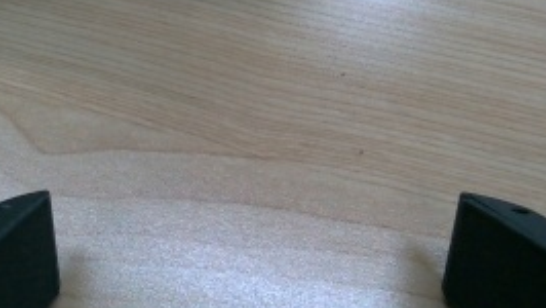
Which is farther out, the spot at pixel (232, 46) or the spot at pixel (220, 179)?
the spot at pixel (232, 46)
Please tell me the depth of the spot at pixel (503, 208) as seen from the camera. Give it in inches. A rough figure will do. Write numbers in words.
three inches
dist the spot at pixel (417, 29) to the spot at pixel (220, 179)? Give it in inches. A rough figure will do. Write numbers in words.
three inches
Depth reading at the spot at pixel (352, 185)? Give it in inches. A rough figure will do. Write numbers in words.
five inches
Determine whether the spot at pixel (95, 72) or the spot at pixel (417, 29) is closer to the camera.
the spot at pixel (95, 72)
depth from camera for the spot at pixel (448, 167)
Give it in inches. A rough figure will do. Write numbers in words.
five inches
